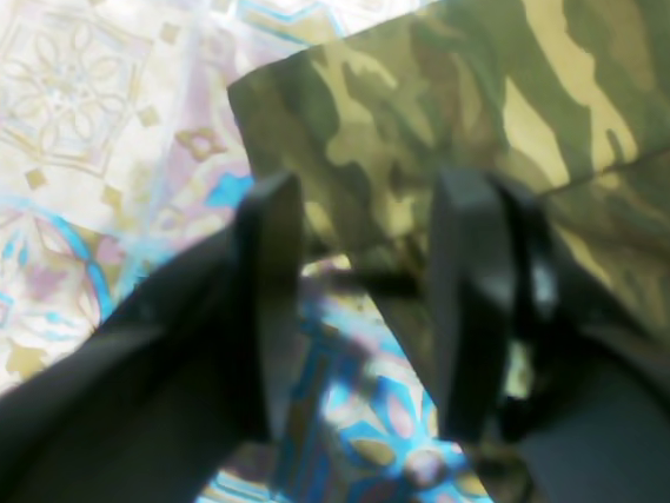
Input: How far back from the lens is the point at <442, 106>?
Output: 236 mm
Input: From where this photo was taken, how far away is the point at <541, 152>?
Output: 233 mm
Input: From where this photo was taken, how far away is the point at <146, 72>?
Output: 253 mm
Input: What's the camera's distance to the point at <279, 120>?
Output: 246 mm
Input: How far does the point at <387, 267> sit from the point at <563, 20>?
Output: 113 mm
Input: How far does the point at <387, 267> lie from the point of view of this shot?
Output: 244 mm
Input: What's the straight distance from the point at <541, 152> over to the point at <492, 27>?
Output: 50 mm
